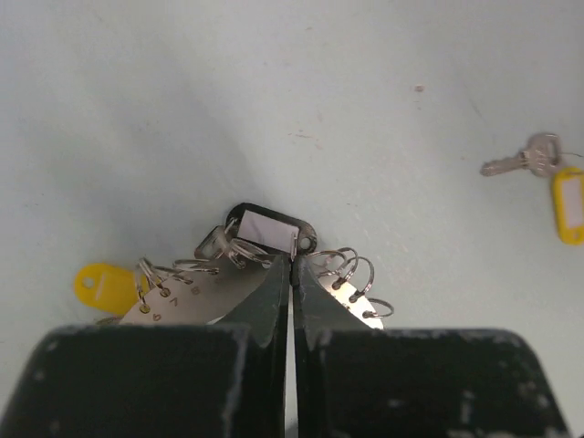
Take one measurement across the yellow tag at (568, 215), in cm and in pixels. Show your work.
Actual size ≈ 4.6 cm
Endpoints: (568, 168), (568, 244)
Apparent size = 244 − 168 = 76 px
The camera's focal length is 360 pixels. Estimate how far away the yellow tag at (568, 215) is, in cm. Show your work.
Distance from the camera = focal length × actual size ÷ apparent size = 360 × 4.6 ÷ 76 = 21.8 cm
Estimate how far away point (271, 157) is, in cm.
18.3
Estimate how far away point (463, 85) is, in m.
0.20
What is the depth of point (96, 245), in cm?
17.1
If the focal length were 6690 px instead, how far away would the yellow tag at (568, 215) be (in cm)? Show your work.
Distance from the camera = focal length × actual size ÷ apparent size = 6690 × 4.6 ÷ 76 = 404.9 cm
